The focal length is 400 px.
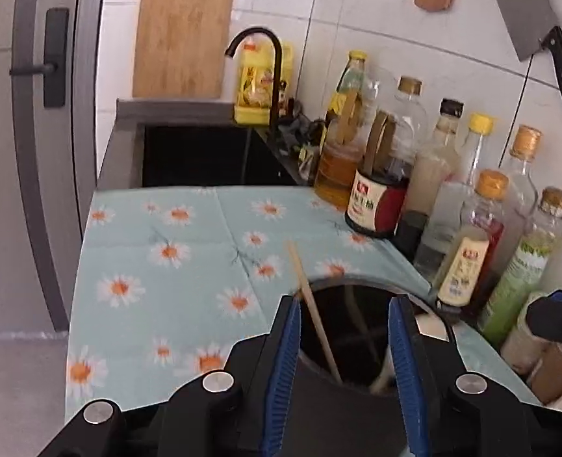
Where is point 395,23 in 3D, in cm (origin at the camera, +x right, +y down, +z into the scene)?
(21.0, -39.4, 67.7)

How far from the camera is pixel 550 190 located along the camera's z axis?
36.1cm

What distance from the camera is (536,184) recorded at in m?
0.421

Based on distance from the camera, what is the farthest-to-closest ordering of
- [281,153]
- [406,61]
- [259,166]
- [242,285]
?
[259,166], [281,153], [406,61], [242,285]

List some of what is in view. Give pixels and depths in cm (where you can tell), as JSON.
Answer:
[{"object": "black sink", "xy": [209, 157], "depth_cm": 110.9}, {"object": "wooden chopstick", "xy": [313, 313]}, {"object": "black cylindrical utensil holder", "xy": [338, 435], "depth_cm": 20.2}, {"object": "white spoon", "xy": [383, 374]}, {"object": "cleaver", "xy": [533, 20], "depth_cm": 37.7}, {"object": "cloth", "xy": [190, 254], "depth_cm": 54.3}]

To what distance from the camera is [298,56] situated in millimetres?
1115

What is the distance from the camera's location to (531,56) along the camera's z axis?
404 mm

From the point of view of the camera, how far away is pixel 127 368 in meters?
0.360

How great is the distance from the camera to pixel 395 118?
0.567 metres

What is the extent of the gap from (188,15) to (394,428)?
1053mm

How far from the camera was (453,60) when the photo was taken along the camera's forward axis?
0.544 meters

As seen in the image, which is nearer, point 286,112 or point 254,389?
point 254,389

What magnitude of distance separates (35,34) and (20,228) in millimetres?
611

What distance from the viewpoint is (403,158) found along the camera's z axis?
579 millimetres

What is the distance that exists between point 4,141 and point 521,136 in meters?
1.273

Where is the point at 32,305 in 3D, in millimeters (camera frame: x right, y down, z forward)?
(-948, 292, 1283)

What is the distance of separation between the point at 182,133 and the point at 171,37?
26.6 centimetres

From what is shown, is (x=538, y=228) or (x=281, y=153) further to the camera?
(x=281, y=153)
